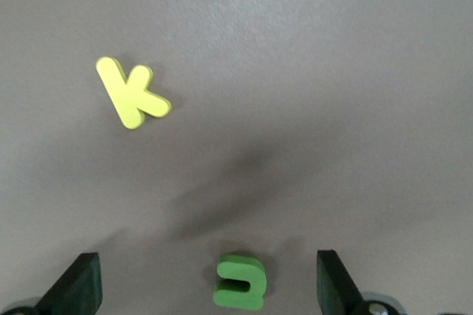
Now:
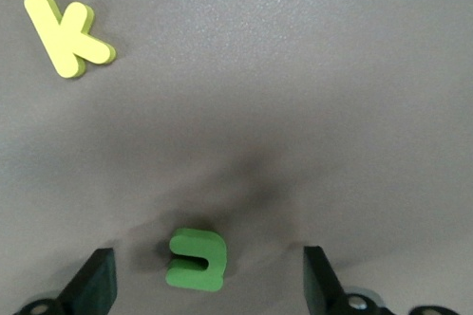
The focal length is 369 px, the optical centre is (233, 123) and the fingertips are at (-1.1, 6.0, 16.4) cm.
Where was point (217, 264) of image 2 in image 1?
[257, 286]
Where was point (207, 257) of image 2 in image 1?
[249, 280]
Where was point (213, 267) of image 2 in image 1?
[254, 288]
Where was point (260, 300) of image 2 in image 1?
out of view
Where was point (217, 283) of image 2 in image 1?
[258, 302]
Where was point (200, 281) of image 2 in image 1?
[244, 301]
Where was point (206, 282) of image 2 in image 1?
[249, 302]
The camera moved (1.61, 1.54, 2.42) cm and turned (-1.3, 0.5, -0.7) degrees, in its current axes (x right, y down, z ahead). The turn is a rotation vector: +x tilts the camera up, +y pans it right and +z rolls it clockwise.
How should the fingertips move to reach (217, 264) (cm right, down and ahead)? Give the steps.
In image 1: (257, 286)
Lens distortion: small
Corrected for the turn = (257, 286) rotated by (1.3, -0.5, 0.7) degrees = (252, 276)
Disparity in x = 252 - 217 = 35 px
Pixels from centre = 252 - 233 = 19 px
Depth = (focal length * move right - pixels from centre * move ahead) / disparity = (369 * 1.61 - 19 * 2.42) / 35 = (594.09 - 45.98) / 35 = 548.11 / 35 = 15.7 cm
Right of the camera = (x - centre x) * depth / focal length = (217 - 233) * 15.7 / 369 = -0.7 cm
Down from the camera = (y - centre y) * depth / focal length = (264 - 123) * 15.7 / 369 = 6.0 cm
From the fingertips = (right, down, depth) - fingertips = (-0.7, 6.0, 15.7) - (-1.1, 6.0, 16.4) = (0.4, 0.0, -0.7) cm
Would closing now pinch that exact spot? yes
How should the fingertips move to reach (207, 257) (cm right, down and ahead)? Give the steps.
In image 1: (249, 280)
Lens distortion: small
Corrected for the turn = (249, 280) rotated by (1.3, -0.5, 0.7) degrees = (244, 270)
Disparity in x = 244 - 207 = 37 px
Pixels from centre = 244 - 233 = 11 px
Depth = (focal length * move right - pixels from centre * move ahead) / disparity = (369 * 1.61 - 11 * 2.42) / 37 = (594.09 - 26.62) / 37 = 567.47 / 37 = 15.3 cm
Right of the camera = (x - centre x) * depth / focal length = (207 - 233) * 15.3 / 369 = -1.1 cm
Down from the camera = (y - centre y) * depth / focal length = (257 - 123) * 15.3 / 369 = 5.6 cm
From the fingertips = (right, down, depth) - fingertips = (-1.1, 5.6, 15.3) - (-1.1, 6.0, 16.4) = (0.0, -0.4, -1.1) cm
Would closing now pinch that exact spot? yes
